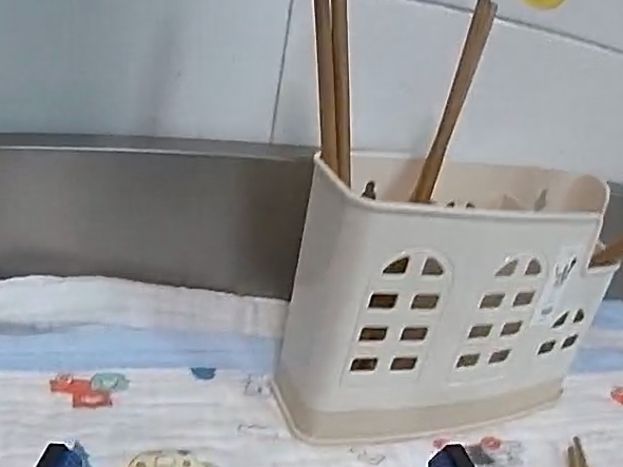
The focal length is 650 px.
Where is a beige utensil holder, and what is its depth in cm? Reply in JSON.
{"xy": [432, 318], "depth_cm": 31.4}
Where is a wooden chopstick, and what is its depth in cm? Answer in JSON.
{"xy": [485, 10], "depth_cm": 30.7}
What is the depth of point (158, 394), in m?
0.360
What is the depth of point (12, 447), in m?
0.308
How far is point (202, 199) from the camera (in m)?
0.399
